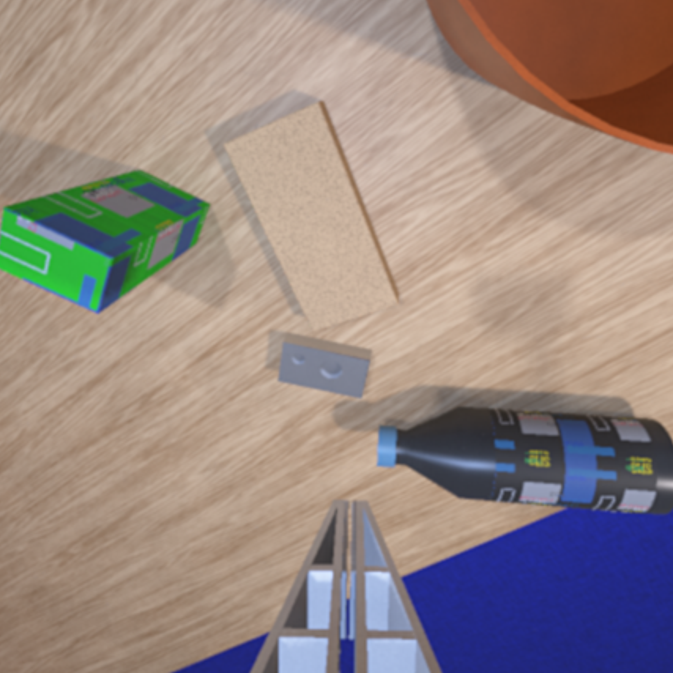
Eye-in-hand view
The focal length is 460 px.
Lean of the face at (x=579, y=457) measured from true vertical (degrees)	47 deg
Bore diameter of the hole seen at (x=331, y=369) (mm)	16 mm
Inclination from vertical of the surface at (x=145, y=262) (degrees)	0 deg
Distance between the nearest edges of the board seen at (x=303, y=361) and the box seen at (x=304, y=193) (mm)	17 mm
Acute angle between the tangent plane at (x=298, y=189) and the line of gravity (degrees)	90 deg
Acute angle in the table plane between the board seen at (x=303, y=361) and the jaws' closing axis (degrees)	9 deg
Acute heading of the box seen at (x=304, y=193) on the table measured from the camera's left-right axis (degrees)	67 deg
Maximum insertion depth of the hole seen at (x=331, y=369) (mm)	6 mm
